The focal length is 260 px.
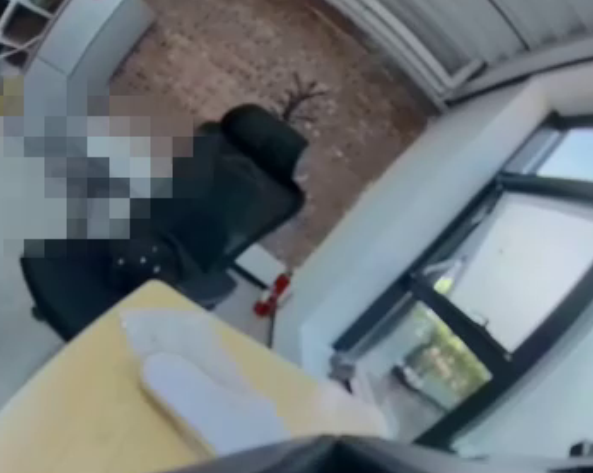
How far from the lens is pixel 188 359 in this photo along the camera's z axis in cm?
33.9

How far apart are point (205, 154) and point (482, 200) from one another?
1448mm

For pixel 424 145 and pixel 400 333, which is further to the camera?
pixel 424 145

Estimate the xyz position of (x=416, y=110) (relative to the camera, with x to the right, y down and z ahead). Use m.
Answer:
(1.089, -1.269, 2.317)

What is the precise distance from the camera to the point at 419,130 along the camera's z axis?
2.353 meters

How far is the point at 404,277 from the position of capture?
143.1cm

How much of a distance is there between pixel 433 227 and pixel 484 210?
1.101 ft

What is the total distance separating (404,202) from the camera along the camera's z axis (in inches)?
59.80

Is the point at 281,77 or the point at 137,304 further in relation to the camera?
the point at 281,77

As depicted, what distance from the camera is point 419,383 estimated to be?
1.125 metres

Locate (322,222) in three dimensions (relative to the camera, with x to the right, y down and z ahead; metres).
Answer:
(0.242, -0.135, 2.506)

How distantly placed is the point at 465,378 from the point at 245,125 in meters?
1.344

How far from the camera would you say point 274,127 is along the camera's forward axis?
0.936m

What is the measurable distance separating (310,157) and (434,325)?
5.840 ft

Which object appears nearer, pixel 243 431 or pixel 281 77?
pixel 243 431

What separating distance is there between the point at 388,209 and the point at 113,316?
161.7cm

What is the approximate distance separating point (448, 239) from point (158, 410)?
153.4 cm

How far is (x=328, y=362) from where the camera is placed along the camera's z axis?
129.4cm

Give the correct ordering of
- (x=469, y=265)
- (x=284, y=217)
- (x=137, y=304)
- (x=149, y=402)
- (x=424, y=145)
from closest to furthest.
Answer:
(x=149, y=402)
(x=137, y=304)
(x=284, y=217)
(x=469, y=265)
(x=424, y=145)

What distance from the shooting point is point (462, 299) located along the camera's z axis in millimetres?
1100

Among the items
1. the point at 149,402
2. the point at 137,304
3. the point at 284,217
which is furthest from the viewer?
the point at 284,217

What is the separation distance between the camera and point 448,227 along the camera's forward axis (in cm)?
137.9

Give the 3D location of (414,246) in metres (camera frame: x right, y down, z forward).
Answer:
(0.680, 0.038, 1.413)
